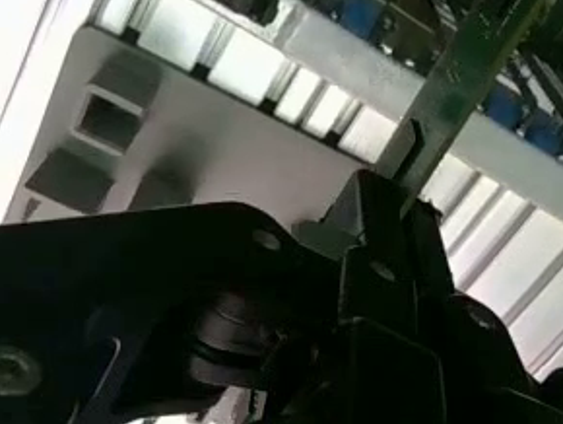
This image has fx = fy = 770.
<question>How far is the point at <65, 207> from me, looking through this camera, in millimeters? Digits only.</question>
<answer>408</answer>
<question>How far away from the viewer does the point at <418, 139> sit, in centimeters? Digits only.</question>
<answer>16.1</answer>
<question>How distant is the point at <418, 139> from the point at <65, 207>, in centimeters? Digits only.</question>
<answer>28.5</answer>
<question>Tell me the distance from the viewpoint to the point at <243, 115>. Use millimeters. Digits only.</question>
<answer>421</answer>
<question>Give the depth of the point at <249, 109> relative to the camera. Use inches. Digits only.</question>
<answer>16.5</answer>
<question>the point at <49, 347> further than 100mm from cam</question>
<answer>no</answer>
